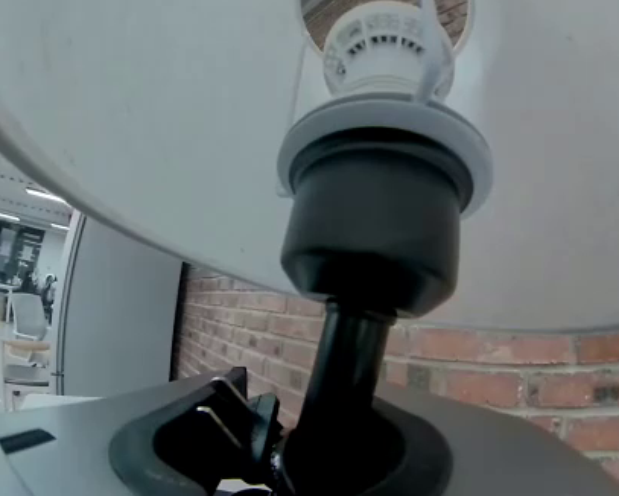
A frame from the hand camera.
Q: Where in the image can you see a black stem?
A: (341, 361)
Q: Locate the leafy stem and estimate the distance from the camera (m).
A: Not in view.
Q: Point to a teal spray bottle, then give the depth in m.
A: No teal spray bottle in view.
